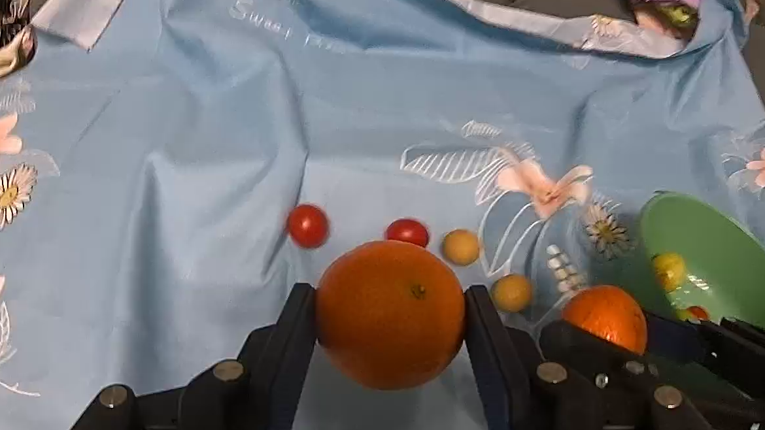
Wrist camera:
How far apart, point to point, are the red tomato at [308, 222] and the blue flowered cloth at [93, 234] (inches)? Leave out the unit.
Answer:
6.3
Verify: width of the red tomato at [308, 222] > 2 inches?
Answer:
No
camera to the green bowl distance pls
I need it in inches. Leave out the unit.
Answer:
10.7
